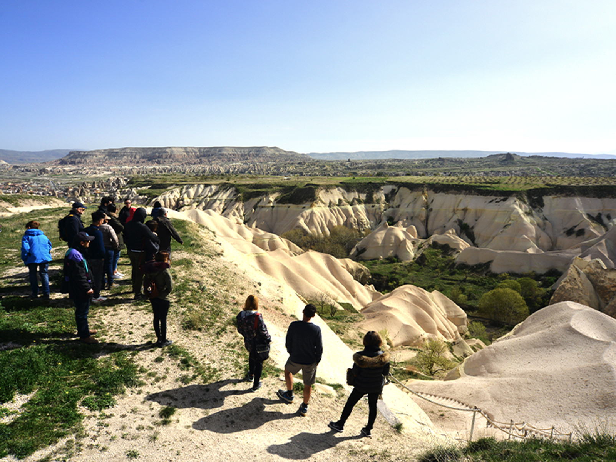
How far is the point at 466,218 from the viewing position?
73076mm

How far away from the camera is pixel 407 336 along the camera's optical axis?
26237mm

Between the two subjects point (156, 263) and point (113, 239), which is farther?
point (113, 239)

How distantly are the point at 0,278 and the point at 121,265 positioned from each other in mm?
4060

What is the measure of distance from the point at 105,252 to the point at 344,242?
62.0 metres

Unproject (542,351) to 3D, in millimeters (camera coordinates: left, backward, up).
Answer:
(-11533, -17270, -5953)

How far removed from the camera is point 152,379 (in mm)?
7575

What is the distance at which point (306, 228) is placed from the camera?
72.4 metres

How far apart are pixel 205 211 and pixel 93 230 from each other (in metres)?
40.5

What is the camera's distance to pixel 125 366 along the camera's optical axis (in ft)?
25.3

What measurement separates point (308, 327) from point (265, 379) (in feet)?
8.62

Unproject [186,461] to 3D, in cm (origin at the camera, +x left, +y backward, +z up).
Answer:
(197, -559, -371)

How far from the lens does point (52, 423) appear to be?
19.0 feet

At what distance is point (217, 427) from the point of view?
6.52 metres

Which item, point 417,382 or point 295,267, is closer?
point 417,382

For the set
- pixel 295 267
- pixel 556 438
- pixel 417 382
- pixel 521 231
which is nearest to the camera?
pixel 556 438

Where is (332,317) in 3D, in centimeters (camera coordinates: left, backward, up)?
(-181, -2560, -634)

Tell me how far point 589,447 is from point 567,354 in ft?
42.5

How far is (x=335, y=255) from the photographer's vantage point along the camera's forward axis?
63.7m

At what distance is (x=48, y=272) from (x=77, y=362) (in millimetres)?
6616

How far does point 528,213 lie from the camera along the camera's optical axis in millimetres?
67813

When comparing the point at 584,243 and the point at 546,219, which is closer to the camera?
the point at 584,243

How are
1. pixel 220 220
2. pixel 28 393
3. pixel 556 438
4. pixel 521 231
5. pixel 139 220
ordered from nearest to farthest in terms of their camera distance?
1. pixel 28 393
2. pixel 556 438
3. pixel 139 220
4. pixel 220 220
5. pixel 521 231
